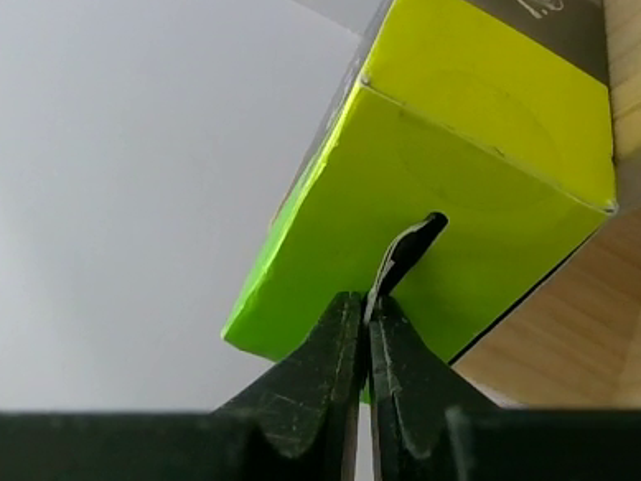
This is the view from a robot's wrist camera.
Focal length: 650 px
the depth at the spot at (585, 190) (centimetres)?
Maybe 11.5 cm.
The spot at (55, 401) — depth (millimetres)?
The camera is 658 mm from the spot at (55, 401).
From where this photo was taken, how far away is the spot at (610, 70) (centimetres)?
14.3 cm from the camera.
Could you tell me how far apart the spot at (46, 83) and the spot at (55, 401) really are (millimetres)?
Best guess: 323 mm.
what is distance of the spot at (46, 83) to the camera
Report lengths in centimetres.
It's roughly 68.6 cm from the lens.
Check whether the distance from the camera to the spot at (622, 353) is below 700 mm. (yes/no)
yes
